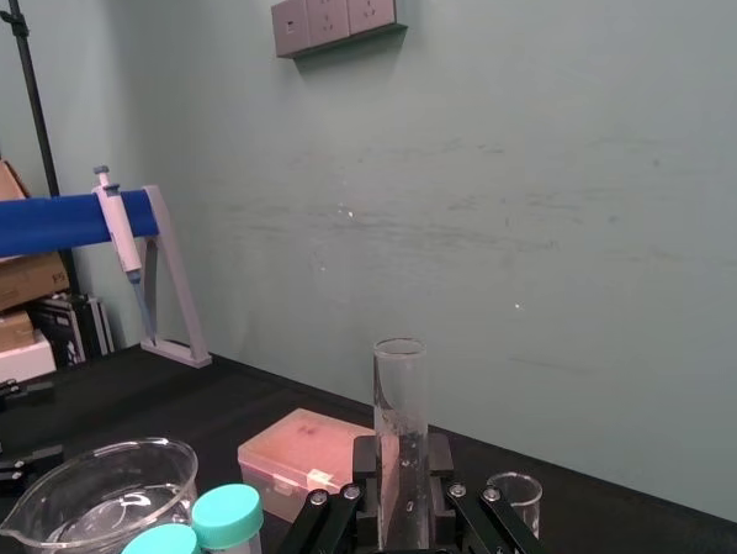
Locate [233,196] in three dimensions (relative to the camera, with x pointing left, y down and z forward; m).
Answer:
(0.312, -0.185, 1.124)

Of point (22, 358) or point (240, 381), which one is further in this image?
point (22, 358)

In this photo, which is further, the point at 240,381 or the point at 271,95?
the point at 271,95

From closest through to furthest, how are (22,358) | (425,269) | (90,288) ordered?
1. (425,269)
2. (22,358)
3. (90,288)

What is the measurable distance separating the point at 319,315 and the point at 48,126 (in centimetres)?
133.4

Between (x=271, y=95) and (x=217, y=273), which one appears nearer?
(x=271, y=95)

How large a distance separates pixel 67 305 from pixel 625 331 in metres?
1.622

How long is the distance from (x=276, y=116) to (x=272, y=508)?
2.547 ft

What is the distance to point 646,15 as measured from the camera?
0.565m

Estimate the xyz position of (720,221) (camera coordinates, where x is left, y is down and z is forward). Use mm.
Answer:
(-414, -65, 563)

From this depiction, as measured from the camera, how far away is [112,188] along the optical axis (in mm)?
658

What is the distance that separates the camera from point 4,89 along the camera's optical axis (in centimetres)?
186.8

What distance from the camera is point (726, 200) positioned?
0.555 m

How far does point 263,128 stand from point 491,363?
0.652 metres

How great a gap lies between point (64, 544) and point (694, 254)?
2.192 ft

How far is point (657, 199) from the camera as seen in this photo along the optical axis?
59.8 cm

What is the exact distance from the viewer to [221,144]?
3.642 ft

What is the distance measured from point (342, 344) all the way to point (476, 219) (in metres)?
0.412

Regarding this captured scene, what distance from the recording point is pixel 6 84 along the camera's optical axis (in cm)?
184.1

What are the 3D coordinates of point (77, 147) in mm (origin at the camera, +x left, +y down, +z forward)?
(949, -422, 1575)

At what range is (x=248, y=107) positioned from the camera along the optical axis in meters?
1.025

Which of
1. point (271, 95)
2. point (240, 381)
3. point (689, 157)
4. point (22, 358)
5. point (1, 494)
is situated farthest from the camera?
point (22, 358)

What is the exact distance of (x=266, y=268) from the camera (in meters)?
1.111
